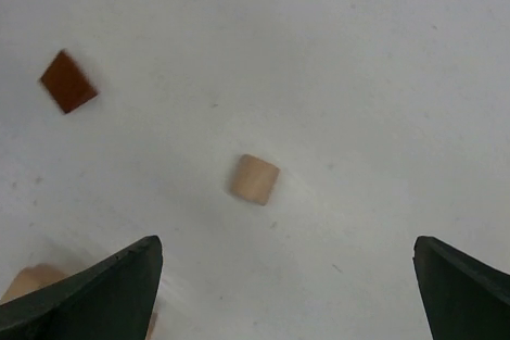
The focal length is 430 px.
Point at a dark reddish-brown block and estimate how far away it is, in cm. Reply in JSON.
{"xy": [64, 80], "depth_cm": 28.6}
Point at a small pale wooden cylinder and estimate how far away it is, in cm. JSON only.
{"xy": [255, 175], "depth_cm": 30.2}
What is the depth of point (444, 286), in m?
0.121
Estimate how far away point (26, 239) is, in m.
0.295
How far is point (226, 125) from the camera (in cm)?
32.2
